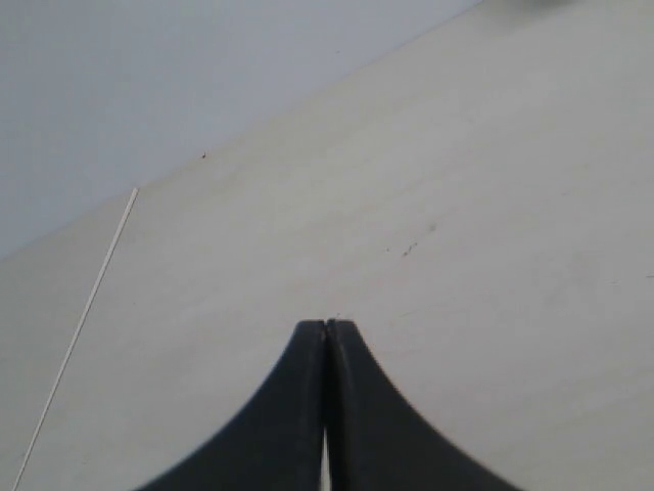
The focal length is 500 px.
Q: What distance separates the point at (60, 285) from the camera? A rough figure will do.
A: 0.62 m
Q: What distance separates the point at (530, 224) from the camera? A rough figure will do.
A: 0.33 m
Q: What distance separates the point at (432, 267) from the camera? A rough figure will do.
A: 0.35 m
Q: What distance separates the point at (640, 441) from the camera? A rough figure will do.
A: 0.22 m
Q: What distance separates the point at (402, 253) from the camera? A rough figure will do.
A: 0.37 m
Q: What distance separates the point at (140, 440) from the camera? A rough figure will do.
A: 0.37 m
